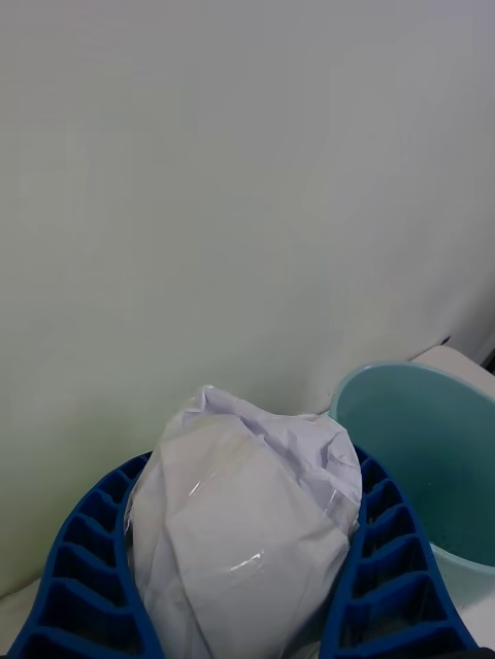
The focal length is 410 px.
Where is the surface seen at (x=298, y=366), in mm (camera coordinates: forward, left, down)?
(448, -58, 38)

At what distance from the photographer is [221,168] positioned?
0.781ft

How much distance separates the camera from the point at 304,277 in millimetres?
359

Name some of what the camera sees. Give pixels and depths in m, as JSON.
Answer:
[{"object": "trash", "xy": [249, 515], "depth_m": 0.087}]

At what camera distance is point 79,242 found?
0.688 feet

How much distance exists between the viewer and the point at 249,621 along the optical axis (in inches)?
3.18

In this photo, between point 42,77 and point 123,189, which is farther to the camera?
point 123,189

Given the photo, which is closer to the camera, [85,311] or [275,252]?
[85,311]

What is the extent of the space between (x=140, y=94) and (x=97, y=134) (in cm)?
2.8

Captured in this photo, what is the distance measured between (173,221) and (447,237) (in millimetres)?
404

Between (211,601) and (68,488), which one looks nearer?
(211,601)

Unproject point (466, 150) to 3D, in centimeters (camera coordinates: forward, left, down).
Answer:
(41.2, -22.6, -18.6)

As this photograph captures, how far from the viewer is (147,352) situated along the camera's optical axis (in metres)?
0.289

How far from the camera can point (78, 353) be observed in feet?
0.822

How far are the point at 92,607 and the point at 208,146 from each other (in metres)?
0.215

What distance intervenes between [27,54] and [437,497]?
434mm

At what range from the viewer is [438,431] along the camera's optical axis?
358 mm

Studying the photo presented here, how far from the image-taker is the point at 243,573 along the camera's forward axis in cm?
8.1
